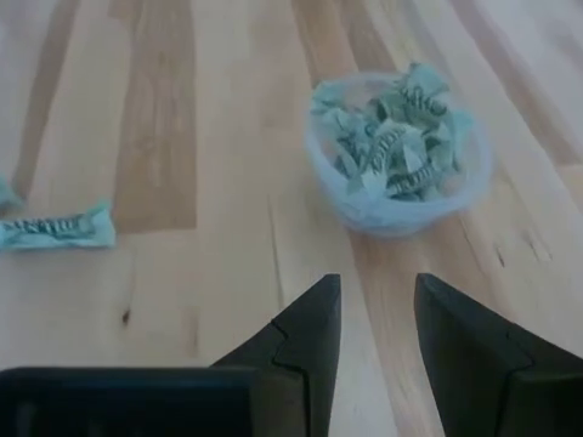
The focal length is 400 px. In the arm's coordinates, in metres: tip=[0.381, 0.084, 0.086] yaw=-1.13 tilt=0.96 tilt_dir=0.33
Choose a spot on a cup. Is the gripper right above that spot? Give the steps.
Cup: pixel (395, 153)
Going straight down, the gripper lands at: (328, 374)
Error right in the image ≈ 0.023 m
Error up in the image ≈ 0.093 m
Image right, in the arm's axes = (cos(yaw), sin(yaw)) = (cos(-1.13), sin(-1.13)) = (0.427, -0.904)
Image up, in the arm's axes = (-sin(yaw), cos(yaw)) = (0.904, 0.427)
Move = error right × image right + error up × image up = 0.023 × (0.427, -0.904) + 0.093 × (0.904, 0.427) = (0.094, 0.019) m
Target = tip + move = (0.381, 0.084) + (0.094, 0.019) = (0.475, 0.103) m
Length of the move = √(0.094² + 0.019²) = 0.096 m
Lined up (within 0.02 m)? 0.096 ≥ 0.02, so no
